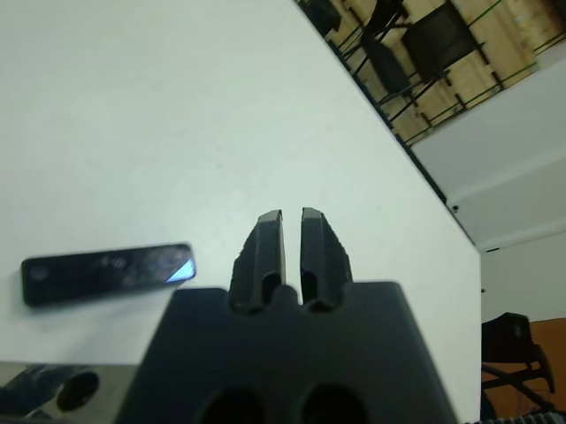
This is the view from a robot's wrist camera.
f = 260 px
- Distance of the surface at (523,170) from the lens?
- 209.3cm
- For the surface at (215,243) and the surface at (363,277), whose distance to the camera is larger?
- the surface at (363,277)
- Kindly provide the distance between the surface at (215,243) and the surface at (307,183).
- 14.9cm
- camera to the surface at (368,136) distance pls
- 47.8cm
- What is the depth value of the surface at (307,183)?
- 32.5cm
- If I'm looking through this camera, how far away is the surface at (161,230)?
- 19.9cm
